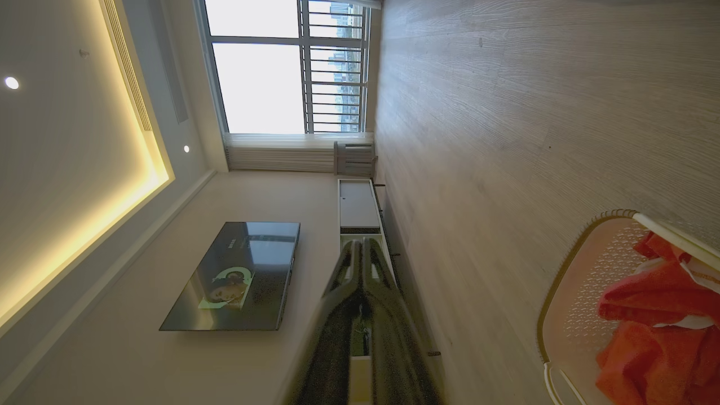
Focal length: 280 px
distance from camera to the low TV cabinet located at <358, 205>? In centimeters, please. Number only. 248.7
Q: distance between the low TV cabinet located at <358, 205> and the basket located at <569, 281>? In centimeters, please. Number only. 210.4
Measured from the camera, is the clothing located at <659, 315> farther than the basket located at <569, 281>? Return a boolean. false
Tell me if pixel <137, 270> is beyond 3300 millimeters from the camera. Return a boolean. false
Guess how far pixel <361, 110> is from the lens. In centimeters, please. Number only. 398.1
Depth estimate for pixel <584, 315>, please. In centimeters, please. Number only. 43.1
